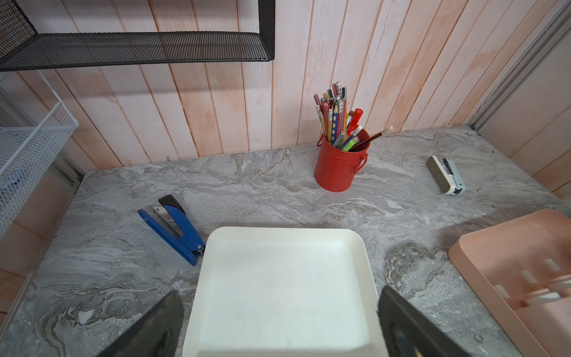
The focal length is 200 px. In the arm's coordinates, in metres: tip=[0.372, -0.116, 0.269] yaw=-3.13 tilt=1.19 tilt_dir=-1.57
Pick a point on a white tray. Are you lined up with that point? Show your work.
White tray: pixel (286, 298)
Spot straight below the gripper: (274, 345)
Gap right in the picture ≈ 0.018 m
Gap up in the picture ≈ 0.056 m
Picture right, in the arm's axes = (cos(yaw), sin(yaw)) = (cos(-3.13), sin(-3.13)) = (-1.000, -0.012)
Picture up, in the arm's axes = (-sin(yaw), cos(yaw)) = (0.012, -1.000)
Move = gap right · picture right + gap up · picture up = 0.018 · (-1.000, -0.012) + 0.056 · (0.012, -1.000) = (-0.017, -0.056) m
Goal = tip + move = (0.372, -0.116) + (-0.017, -0.056) = (0.355, -0.172) m
Distance to move = √((-0.017)² + (-0.056)²) = 0.059 m
Lined up (within 0.02 m)? 0.059 ≥ 0.02, so no
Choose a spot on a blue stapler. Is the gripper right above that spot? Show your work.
Blue stapler: pixel (187, 243)
Spot straight below the gripper: (274, 345)
Gap right in the picture ≈ -0.153 m
Gap up in the picture ≈ 0.129 m
Picture right, in the arm's axes = (cos(yaw), sin(yaw)) = (cos(-3.13), sin(-3.13)) = (-1.000, -0.012)
Picture up, in the arm's axes = (-sin(yaw), cos(yaw)) = (0.012, -1.000)
Move = gap right · picture right + gap up · picture up = -0.153 · (-1.000, -0.012) + 0.129 · (0.012, -1.000) = (0.155, -0.127) m
Goal = tip + move = (0.372, -0.116) + (0.155, -0.127) = (0.527, -0.243) m
Distance to move = √(0.155² + (-0.127)²) = 0.200 m
Lined up (within 0.02 m)? 0.200 ≥ 0.02, so no
